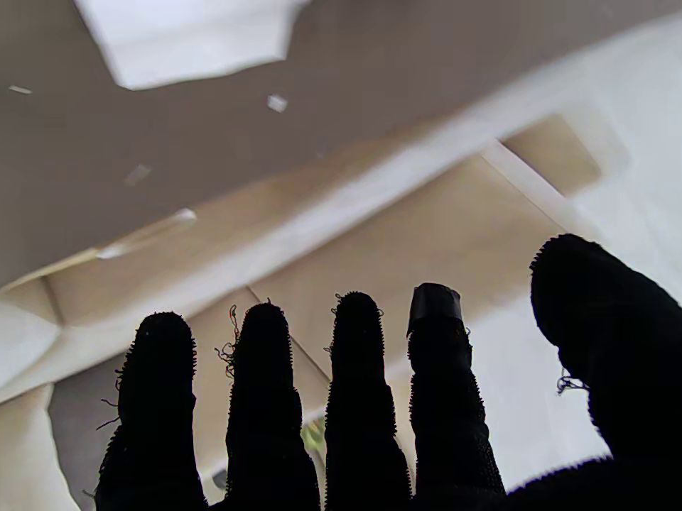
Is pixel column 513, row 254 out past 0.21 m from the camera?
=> yes
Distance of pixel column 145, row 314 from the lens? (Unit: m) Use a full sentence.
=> The distance between the lens and pixel column 145, row 314 is 0.534 m.
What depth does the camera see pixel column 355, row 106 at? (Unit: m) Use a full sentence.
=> The camera is separated from pixel column 355, row 106 by 0.398 m.
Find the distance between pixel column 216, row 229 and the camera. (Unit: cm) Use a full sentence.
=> Pixel column 216, row 229 is at a depth of 56.7 cm.
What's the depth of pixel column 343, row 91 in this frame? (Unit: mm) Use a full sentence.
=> Pixel column 343, row 91 appears at a camera distance of 356 mm.
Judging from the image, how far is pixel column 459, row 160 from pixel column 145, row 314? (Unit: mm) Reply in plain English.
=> Straight-line distance, pixel column 459, row 160 to pixel column 145, row 314: 483 mm.
